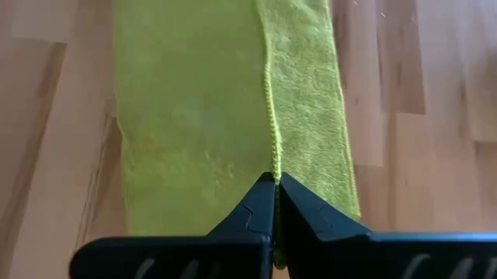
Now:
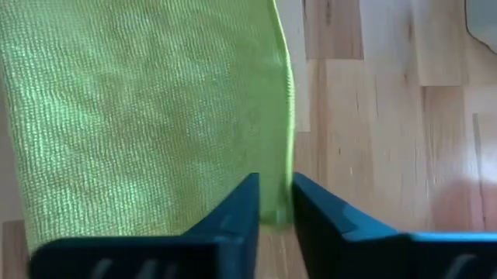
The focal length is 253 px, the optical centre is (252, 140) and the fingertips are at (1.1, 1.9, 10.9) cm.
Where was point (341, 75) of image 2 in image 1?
[408, 126]
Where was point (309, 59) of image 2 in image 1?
[383, 112]
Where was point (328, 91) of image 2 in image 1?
[397, 137]
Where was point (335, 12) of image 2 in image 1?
[404, 78]
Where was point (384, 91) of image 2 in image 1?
[443, 141]
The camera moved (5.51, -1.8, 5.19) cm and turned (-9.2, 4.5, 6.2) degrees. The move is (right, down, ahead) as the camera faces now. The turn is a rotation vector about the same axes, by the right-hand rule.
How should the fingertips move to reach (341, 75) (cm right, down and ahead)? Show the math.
Same point in image 1: (408, 126)
Lens distortion: small
Without the rotation = (408, 126) rotated by (9.2, -4.5, -6.2) degrees = (381, 70)
Shift in x = 381 - 341 = 40 px
Pixels from centre = 381 - 252 = 129 px
Depth = (focal length * move right - pixels from centre * move ahead) / shift = (253 * 5.51 - 129 * 5.19) / 40 = (1394.03 - 669.51) / 40 = 724.52 / 40 = 18.1 cm
Right of the camera = (x - centre x) * depth / focal length = (341 - 252) * 18.1 / 253 = 6.4 cm
Down from the camera = (y - centre y) * depth / focal length = (75 - 140) * 18.1 / 253 = -4.7 cm
From the fingertips = (right, down, depth) - fingertips = (6.4, -4.7, 18.1) - (1.1, 1.9, 10.9) = (5.3, -6.6, 7.2) cm
Between the fingers? no
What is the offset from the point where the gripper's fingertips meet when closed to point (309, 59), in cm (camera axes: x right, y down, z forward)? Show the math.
Same point in image 1: (383, 112)
Lens distortion: small
Without the rotation = (383, 112) rotated by (9.2, -4.5, -6.2) degrees = (357, 59)
Shift in x = 357 - 309 = 48 px
Pixels from centre = 357 - 252 = 105 px
Depth = (focal length * move right - pixels from centre * move ahead) / shift = (253 * 5.51 - 105 * 5.19) / 48 = (1394.03 - 544.95) / 48 = 849.08 / 48 = 17.7 cm
Right of the camera = (x - centre x) * depth / focal length = (309 - 252) * 17.7 / 253 = 4.0 cm
Down from the camera = (y - centre y) * depth / focal length = (59 - 140) * 17.7 / 253 = -5.7 cm
From the fingertips = (right, down, depth) - fingertips = (4.0, -5.7, 17.7) - (1.1, 1.9, 10.9) = (2.9, -7.6, 6.8) cm
Between the fingers? no
